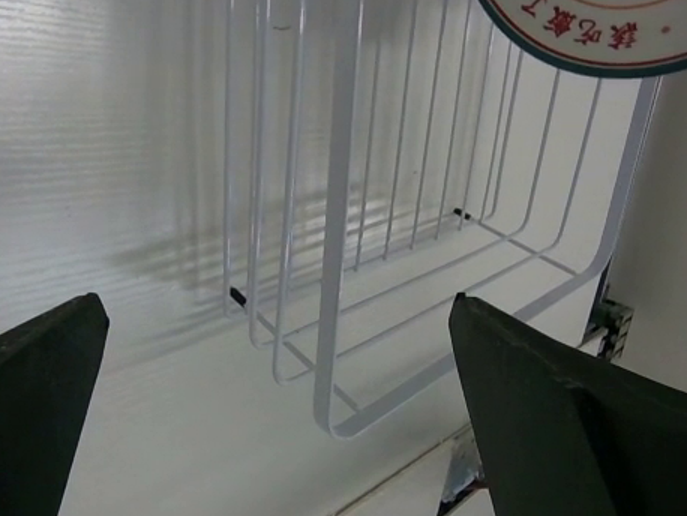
Operator: whether the spot at pixel [248, 380] is farther from the viewer than the spot at pixel [290, 23]
True or false?
Robot: True
Operator: How far is it from the spot at pixel [290, 23] over to the spot seen at [611, 323]?
Robot: 886 mm
Operator: dist the spot at pixel [438, 3] to the spot at pixel [125, 276]?
Robot: 269 mm
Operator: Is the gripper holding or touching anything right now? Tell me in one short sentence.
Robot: The gripper's jaws are open and don't appear to be holding anything.
Operator: how far away is the spot seen at [611, 323] from the camera in this shot
Robot: 1019 mm
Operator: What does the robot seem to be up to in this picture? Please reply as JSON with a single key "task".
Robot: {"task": "reaching toward a wire rack, though the exact goal isn't clear"}
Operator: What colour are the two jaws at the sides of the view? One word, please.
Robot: Black
